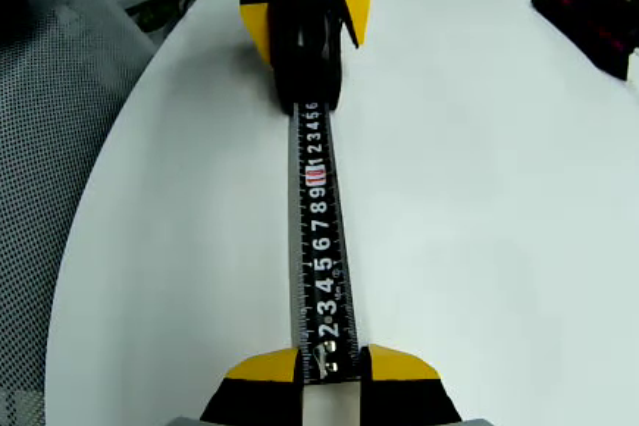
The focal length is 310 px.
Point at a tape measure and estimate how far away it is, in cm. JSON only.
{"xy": [326, 341], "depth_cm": 11.6}
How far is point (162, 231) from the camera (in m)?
0.16
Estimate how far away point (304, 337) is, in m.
0.12
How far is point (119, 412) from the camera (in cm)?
9.8
